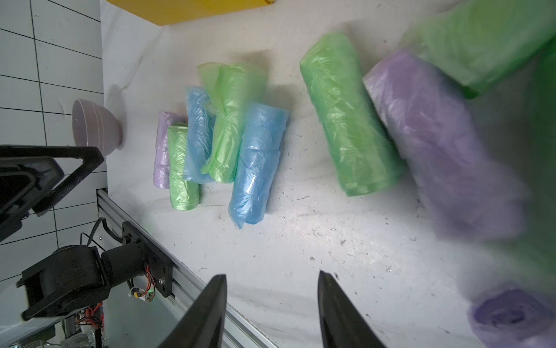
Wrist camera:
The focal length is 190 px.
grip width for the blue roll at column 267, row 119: 3.7 centimetres.
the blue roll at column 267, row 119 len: 10.2 centimetres.
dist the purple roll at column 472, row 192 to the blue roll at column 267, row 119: 13.4 centimetres.
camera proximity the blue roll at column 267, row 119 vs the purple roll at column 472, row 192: The purple roll.
